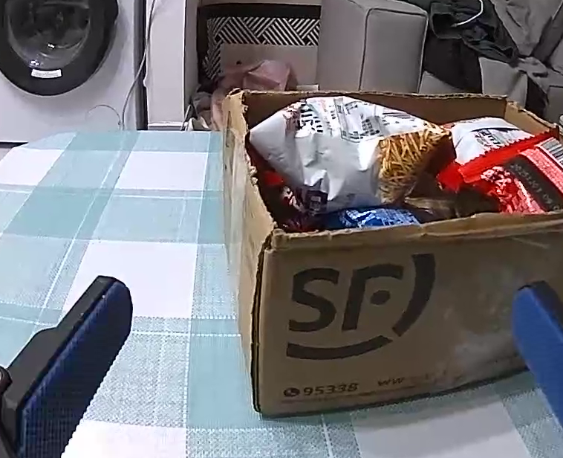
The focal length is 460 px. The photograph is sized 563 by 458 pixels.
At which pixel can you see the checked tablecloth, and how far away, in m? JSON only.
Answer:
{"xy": [156, 204], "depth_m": 0.353}

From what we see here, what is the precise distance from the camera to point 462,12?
3.987ft

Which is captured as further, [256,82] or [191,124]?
[256,82]

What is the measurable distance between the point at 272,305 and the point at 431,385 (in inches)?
4.01

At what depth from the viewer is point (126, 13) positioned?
1.235m

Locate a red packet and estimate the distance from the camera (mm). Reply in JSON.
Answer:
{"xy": [527, 174], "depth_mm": 202}

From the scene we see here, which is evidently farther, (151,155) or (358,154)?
(151,155)

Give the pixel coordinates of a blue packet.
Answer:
(371, 218)

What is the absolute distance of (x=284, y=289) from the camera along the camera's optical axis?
0.151 metres

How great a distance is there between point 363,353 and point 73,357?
4.83 inches

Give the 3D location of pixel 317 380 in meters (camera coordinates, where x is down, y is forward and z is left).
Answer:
(0.063, 0.184, -0.014)

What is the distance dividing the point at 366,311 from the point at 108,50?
4.533ft

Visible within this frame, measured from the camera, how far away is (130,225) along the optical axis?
1.063 ft

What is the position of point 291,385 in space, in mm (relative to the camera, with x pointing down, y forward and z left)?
(65, 183, -3)

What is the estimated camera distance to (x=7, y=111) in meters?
1.343

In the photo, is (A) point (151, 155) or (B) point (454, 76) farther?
(B) point (454, 76)

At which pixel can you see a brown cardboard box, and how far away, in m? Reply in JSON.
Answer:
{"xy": [446, 300], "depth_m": 0.170}

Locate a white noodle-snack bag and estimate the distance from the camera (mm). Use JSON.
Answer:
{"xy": [342, 152], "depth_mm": 210}

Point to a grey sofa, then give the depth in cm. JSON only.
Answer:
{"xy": [520, 47], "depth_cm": 127.6}

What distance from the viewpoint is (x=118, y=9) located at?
122.4 cm

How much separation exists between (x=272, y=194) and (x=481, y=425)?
15.1 centimetres

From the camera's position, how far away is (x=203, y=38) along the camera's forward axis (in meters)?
1.749

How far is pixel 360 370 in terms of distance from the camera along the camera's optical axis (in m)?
0.185
